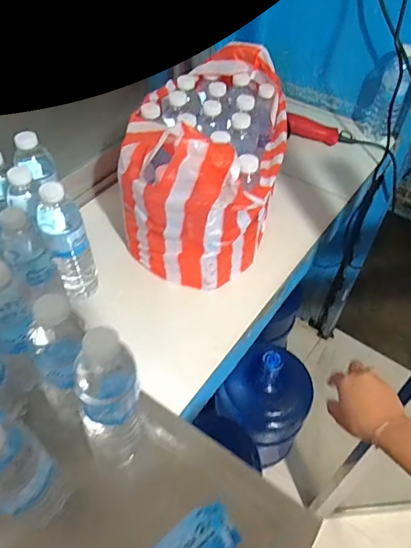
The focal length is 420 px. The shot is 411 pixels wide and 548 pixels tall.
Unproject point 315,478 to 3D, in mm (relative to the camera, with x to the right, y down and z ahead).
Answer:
(331, 615, 1277)

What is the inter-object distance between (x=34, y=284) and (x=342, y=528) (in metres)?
1.187

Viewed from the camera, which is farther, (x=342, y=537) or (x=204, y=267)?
(x=342, y=537)

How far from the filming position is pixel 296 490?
1.288m

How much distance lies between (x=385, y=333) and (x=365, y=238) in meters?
0.666

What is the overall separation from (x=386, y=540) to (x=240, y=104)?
1238mm

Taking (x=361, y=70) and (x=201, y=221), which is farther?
(x=361, y=70)

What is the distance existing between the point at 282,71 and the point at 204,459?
1009 mm

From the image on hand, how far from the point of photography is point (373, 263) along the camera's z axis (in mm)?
1809

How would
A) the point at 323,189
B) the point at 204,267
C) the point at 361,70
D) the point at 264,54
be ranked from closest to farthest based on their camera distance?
1. the point at 204,267
2. the point at 264,54
3. the point at 323,189
4. the point at 361,70

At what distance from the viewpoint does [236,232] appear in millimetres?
627

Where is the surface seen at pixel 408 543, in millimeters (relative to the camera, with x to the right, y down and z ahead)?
(566, 752, 1183)

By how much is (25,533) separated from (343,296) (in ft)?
3.970

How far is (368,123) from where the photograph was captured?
1045 mm

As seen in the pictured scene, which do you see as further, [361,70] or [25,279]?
[361,70]

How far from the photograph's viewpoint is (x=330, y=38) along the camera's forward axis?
102.0cm

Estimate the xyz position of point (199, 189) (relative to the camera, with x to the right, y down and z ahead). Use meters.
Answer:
(-0.008, -0.112, 0.563)

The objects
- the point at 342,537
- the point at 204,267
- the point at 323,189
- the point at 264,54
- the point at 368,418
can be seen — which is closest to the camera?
the point at 368,418

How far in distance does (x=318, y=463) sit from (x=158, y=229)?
1.000 metres

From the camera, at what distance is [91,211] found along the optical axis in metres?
0.835

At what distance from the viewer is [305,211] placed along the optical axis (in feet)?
2.762

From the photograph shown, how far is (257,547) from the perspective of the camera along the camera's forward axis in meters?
0.455

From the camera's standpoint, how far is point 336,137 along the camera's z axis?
3.287ft
